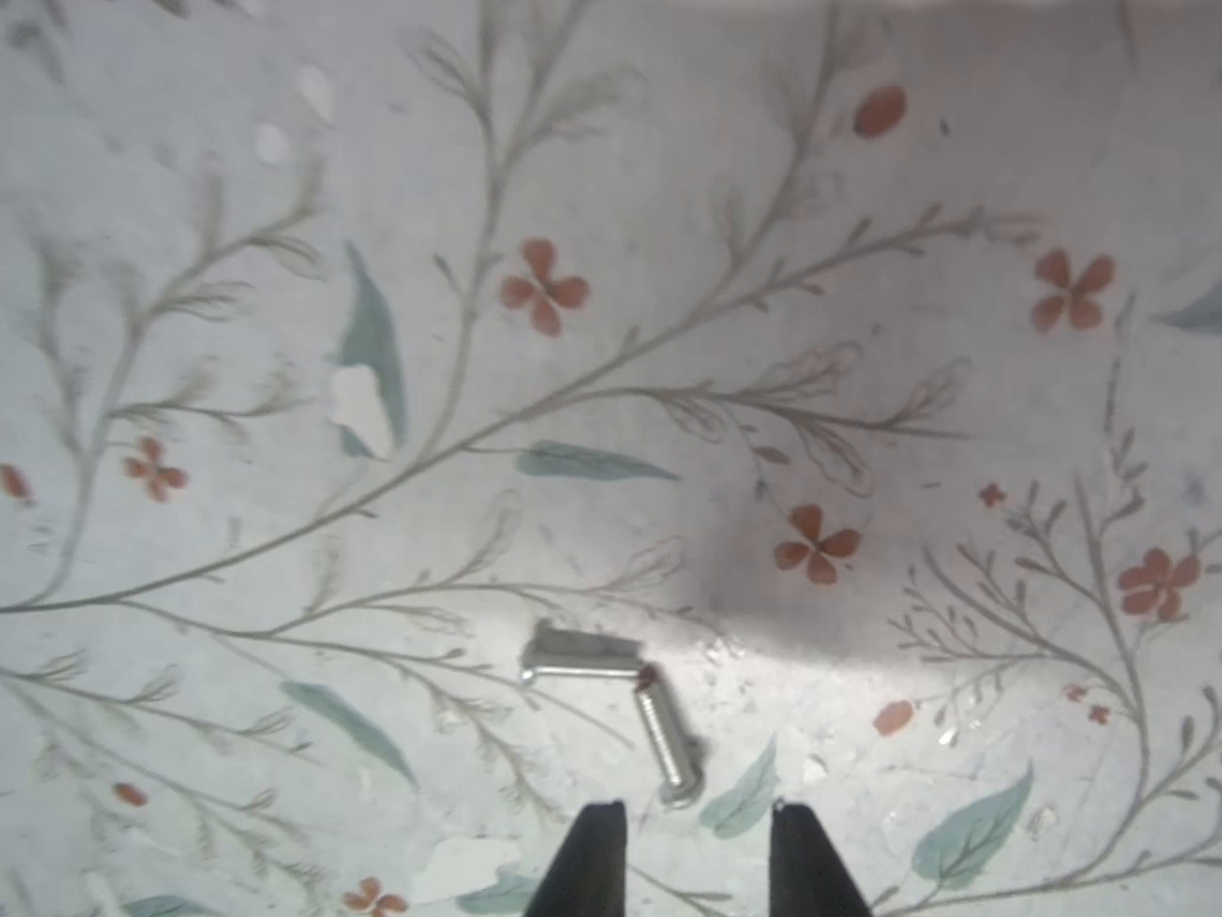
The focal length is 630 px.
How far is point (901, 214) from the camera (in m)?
0.10
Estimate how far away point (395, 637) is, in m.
0.13
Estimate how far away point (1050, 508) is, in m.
0.11
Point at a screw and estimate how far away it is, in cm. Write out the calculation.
Location: (674, 752)
Edges: (648, 664), (686, 805)
Span in pixels = √((686 − 648)² + (805 − 664)²) = 146 px
Physical span ≈ 3.2 cm
Distance from the camera = focal length × physical span ÷ span in pixels = 630 × 3.2 ÷ 146 = 13.8 cm
